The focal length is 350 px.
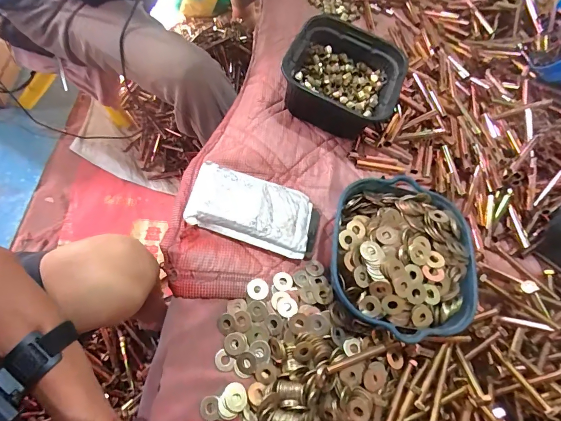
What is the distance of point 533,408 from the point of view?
0.442m

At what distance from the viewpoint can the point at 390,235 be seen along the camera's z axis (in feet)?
1.431

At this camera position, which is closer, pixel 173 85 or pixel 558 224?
pixel 558 224

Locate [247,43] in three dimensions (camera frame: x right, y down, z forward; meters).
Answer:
(-0.090, -0.447, 0.936)

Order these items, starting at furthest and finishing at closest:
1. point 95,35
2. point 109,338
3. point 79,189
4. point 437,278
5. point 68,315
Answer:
point 79,189 → point 109,338 → point 95,35 → point 437,278 → point 68,315

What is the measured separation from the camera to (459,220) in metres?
0.496

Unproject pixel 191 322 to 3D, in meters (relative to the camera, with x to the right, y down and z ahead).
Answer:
(-0.109, 0.136, 0.417)

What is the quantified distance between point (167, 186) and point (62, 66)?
1.239 ft

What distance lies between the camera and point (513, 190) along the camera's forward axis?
1.924ft

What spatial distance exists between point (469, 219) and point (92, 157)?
915 millimetres

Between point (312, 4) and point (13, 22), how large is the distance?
1.994 feet

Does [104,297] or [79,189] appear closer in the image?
[104,297]

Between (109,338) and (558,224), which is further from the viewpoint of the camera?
(109,338)

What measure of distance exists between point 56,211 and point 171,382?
68.5 centimetres

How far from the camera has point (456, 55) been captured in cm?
73.6

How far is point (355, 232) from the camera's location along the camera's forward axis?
44.0 cm

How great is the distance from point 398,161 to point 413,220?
0.149 meters

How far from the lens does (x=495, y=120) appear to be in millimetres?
647

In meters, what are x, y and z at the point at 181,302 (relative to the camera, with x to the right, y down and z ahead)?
(-0.122, 0.112, 0.421)

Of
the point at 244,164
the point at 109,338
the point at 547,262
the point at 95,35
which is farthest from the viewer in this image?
the point at 109,338

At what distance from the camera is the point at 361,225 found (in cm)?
44.6

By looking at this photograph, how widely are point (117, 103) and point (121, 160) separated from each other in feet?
0.509

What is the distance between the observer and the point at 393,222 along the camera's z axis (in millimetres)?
449
